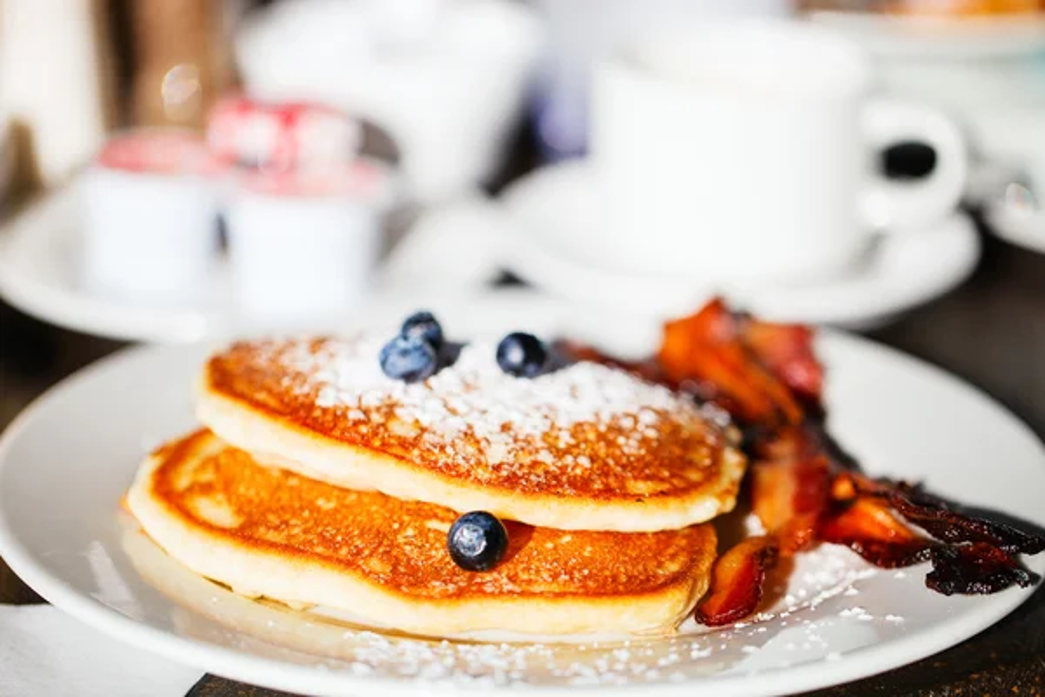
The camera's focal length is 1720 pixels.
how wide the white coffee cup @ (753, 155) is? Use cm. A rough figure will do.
8
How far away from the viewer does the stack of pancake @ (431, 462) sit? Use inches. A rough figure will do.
13
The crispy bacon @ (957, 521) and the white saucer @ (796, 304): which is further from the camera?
white saucer
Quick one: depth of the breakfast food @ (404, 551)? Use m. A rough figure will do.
0.34
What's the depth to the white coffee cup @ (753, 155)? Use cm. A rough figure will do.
49
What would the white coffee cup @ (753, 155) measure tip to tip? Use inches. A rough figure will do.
4
